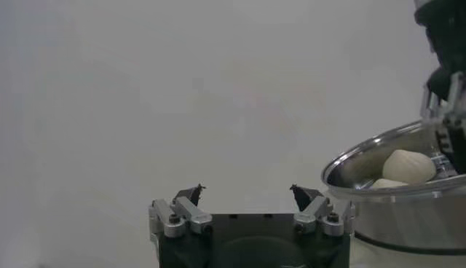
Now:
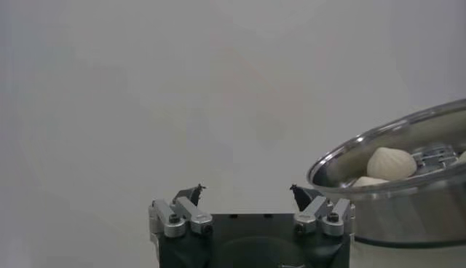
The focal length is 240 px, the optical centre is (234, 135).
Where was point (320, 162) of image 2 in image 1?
[335, 162]
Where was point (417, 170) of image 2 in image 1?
[437, 174]
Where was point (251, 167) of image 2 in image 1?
[262, 165]
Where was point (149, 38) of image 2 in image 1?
[165, 33]
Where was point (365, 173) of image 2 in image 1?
[381, 175]
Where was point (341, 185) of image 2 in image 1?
[356, 186]
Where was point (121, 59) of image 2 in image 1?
[137, 54]
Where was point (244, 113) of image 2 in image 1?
[257, 111]
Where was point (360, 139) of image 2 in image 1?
[377, 140]
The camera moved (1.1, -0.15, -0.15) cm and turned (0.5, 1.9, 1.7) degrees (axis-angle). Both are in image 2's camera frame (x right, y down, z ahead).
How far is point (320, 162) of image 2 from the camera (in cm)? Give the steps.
Match in image 1: (335, 162)
Lens distortion: small
With the camera's turn undone = (335, 162) rotated by (-0.5, -1.9, -1.7) degrees = (327, 161)
Shift in x = 327 − 320 = 7 px, too small to triangulate
Estimated depth ≈ 43.1 cm
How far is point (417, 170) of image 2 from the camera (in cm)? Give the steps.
Match in image 1: (437, 174)
Lens distortion: small
With the camera's turn undone = (437, 174) rotated by (-0.5, -1.9, -1.7) degrees = (425, 169)
Shift in x = 425 − 417 = 8 px, too small to triangulate
Estimated depth ≈ 39.2 cm
